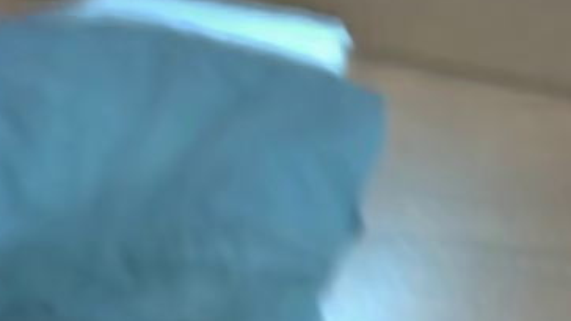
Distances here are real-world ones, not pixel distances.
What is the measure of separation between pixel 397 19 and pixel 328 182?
177 mm

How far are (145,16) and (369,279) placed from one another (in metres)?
0.269

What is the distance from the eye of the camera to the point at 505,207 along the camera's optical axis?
456 mm

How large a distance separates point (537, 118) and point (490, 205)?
0.111 m

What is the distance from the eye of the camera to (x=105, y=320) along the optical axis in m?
0.318

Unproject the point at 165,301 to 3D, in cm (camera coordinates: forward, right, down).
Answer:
(31.7, -7.4, 8.8)

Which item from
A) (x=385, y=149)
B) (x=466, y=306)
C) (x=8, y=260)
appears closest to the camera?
(x=8, y=260)

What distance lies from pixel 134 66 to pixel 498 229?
33.3cm

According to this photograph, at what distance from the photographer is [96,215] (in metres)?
0.328

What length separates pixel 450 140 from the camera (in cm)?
47.2

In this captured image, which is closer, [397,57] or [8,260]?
[8,260]

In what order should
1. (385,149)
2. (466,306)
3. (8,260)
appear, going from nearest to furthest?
(8,260) < (466,306) < (385,149)

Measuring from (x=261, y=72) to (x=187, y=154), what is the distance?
0.237 feet

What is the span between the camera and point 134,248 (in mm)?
324

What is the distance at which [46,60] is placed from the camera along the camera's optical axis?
0.327 meters

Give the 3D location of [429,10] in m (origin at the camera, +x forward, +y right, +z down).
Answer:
(0.411, 0.116, -0.121)

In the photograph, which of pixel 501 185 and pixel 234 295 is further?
pixel 501 185

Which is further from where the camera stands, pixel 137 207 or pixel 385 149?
pixel 385 149

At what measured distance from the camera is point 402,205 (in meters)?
0.444

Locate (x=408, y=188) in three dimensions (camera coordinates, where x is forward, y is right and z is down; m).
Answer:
(0.450, 0.111, 0.025)

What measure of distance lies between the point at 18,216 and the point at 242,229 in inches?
5.29

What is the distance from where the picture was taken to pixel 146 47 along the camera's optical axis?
1.107ft

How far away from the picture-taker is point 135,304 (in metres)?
0.319
